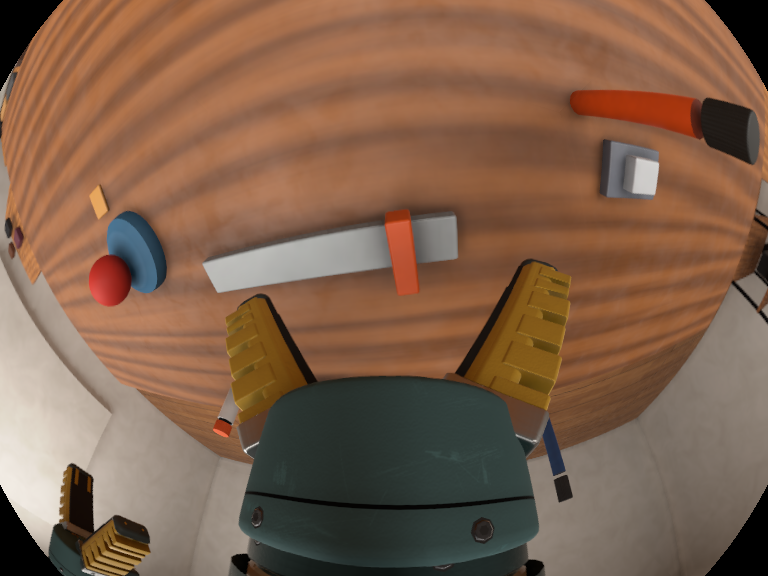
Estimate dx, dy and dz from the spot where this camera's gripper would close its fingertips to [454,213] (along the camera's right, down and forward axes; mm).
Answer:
(47, -61, 61)

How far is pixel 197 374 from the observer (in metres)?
0.33

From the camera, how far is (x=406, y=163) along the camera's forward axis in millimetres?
160

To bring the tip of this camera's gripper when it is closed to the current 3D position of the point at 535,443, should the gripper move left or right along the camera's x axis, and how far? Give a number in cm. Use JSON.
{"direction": "right", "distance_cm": 2.7}

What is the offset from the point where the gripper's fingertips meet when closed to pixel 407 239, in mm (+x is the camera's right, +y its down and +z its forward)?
(10, -37, 37)

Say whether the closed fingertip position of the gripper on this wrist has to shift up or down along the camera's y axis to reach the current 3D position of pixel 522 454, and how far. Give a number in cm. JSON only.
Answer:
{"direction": "down", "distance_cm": 2.7}

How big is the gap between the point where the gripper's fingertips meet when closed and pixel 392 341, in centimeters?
14.7

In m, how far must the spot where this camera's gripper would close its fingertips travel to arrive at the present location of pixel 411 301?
0.11

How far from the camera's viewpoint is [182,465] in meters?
2.72

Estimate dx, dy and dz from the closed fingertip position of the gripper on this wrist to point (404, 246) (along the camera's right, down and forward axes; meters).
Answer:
(0.008, -0.033, 0.040)

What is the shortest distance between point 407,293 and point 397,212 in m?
0.06

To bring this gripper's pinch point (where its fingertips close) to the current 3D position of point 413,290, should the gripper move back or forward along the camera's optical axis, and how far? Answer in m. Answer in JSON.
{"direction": "forward", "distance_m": 0.059}

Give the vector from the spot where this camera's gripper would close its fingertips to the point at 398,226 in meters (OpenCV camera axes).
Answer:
(0.004, -0.043, 0.032)

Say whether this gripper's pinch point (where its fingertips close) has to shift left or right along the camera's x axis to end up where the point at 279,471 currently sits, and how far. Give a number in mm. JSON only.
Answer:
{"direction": "left", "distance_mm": 22}

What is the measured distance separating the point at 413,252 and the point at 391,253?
0.045ft

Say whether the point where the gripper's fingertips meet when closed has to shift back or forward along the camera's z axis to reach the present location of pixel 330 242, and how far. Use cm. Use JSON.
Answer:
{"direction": "forward", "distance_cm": 6.5}

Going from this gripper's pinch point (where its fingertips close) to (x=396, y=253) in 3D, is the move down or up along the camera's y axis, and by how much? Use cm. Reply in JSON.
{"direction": "up", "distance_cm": 2.9}

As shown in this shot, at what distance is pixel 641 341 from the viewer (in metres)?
0.27

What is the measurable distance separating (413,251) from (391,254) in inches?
0.55

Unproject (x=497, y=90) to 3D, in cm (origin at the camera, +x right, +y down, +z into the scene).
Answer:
(7.5, -13.0, 12.5)
